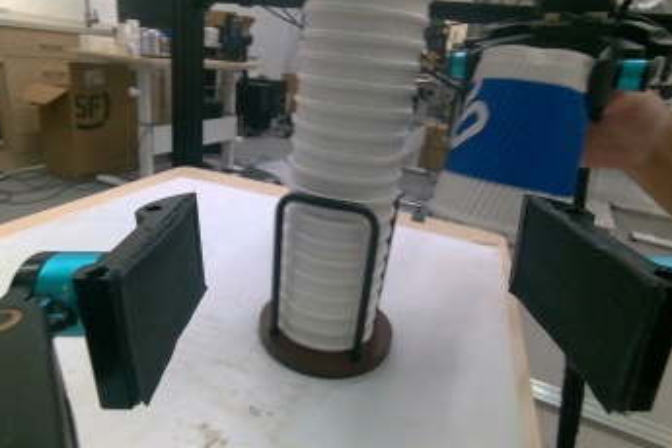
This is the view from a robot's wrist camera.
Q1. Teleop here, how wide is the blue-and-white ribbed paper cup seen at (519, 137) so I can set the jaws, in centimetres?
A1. 6.0

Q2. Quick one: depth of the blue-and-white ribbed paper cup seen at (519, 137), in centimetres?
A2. 20.5

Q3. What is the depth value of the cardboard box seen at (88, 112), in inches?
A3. 91.6

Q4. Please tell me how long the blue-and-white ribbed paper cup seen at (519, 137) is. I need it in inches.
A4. 3.5

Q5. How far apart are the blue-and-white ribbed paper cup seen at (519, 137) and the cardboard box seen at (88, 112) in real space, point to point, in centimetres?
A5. 258.4

